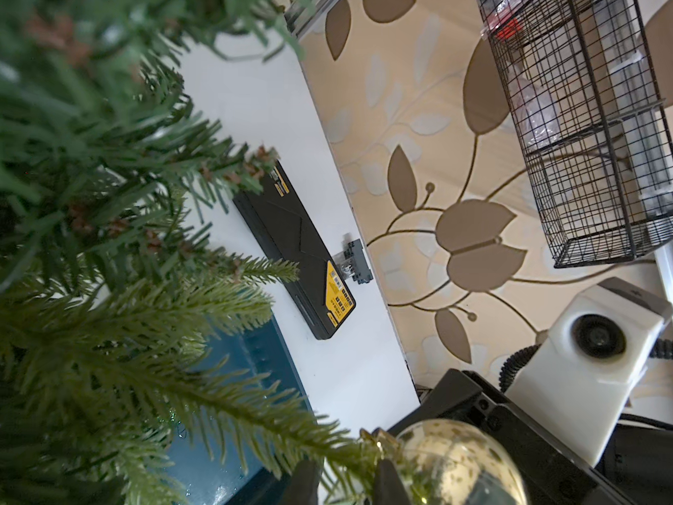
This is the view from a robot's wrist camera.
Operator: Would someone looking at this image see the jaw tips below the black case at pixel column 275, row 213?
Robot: yes
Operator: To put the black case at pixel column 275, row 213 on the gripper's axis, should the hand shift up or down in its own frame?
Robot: down
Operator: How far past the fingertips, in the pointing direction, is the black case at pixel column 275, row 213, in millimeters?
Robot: about 397 millimeters
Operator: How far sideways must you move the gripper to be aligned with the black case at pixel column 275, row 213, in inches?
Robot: left by 3.9 inches
